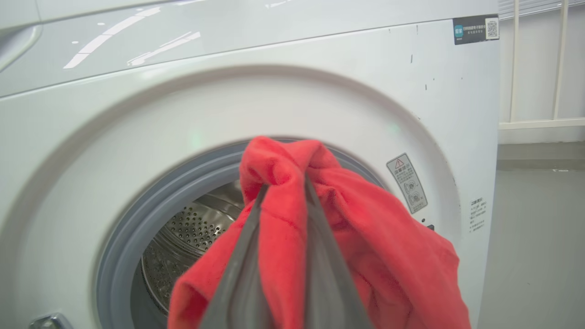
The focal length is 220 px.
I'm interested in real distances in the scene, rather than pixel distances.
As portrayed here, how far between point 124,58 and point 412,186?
301 mm

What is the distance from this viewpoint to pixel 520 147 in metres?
1.399

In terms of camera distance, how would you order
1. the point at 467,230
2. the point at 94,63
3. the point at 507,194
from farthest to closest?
1. the point at 507,194
2. the point at 467,230
3. the point at 94,63

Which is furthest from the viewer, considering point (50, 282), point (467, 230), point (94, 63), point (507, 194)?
point (507, 194)

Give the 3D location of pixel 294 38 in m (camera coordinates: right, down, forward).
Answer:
(0.002, -0.095, 0.177)

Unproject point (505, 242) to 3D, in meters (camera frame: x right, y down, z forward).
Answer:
(0.805, 0.315, 0.811)

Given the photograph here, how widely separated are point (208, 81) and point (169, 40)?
0.121ft

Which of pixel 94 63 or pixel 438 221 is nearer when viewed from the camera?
pixel 94 63

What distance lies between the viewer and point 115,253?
0.652 feet

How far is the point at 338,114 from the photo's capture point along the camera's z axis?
0.215m

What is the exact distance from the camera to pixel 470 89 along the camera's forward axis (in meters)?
0.228

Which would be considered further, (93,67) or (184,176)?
(184,176)

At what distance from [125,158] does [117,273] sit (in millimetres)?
111

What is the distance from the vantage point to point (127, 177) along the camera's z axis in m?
0.187

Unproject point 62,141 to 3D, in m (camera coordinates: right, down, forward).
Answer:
(-0.166, -0.013, 0.157)

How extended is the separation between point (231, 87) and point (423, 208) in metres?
0.261

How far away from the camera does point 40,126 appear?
15.0cm

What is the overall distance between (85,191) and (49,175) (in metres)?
0.027

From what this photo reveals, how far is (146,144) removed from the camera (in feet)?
0.602

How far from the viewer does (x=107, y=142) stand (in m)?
0.176

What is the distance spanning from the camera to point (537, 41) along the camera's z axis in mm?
1409

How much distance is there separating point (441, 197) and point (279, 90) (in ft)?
0.771

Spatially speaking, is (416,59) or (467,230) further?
(467,230)
